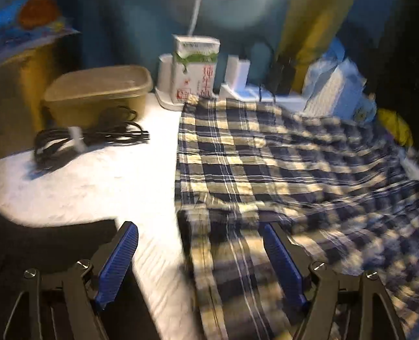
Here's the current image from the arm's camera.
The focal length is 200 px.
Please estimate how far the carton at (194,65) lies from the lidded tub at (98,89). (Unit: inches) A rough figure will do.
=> 6 in
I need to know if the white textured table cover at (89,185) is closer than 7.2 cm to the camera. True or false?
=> false
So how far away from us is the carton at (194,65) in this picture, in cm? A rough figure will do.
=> 27 cm
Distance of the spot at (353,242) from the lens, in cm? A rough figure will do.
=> 15 cm
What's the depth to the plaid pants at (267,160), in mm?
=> 251 mm
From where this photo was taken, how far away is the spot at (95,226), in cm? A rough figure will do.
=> 15 cm
